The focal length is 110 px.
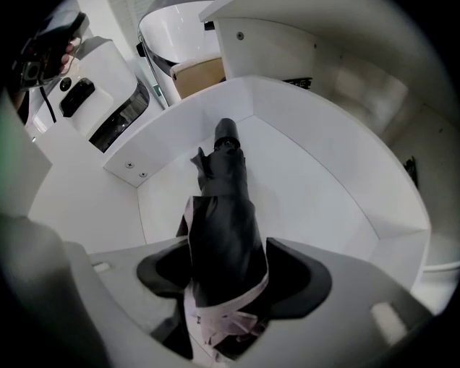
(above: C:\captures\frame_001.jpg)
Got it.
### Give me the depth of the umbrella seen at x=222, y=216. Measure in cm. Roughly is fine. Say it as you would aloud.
eight centimetres

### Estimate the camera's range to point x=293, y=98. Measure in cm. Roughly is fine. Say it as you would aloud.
eleven centimetres

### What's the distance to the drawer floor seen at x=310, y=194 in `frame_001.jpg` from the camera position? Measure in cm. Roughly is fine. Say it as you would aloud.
thirteen centimetres

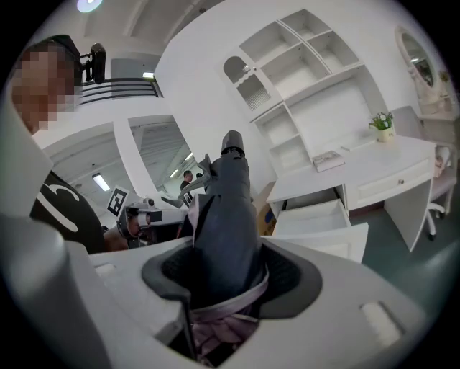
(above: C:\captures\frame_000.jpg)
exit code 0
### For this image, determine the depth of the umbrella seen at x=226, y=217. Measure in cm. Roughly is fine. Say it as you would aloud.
nine centimetres

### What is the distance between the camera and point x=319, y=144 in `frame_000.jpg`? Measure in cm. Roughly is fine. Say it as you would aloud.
seventy-eight centimetres

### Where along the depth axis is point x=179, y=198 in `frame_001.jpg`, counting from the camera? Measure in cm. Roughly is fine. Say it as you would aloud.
fifteen centimetres

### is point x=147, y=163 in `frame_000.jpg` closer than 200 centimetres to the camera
no

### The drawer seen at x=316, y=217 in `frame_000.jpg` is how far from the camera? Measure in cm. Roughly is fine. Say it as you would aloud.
fifty-one centimetres

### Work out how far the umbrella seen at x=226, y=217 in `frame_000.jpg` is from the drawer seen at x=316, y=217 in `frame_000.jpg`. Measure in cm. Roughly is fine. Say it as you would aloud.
sixty-eight centimetres

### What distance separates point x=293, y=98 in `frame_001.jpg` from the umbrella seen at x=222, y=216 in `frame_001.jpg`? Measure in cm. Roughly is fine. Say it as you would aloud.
seventeen centimetres

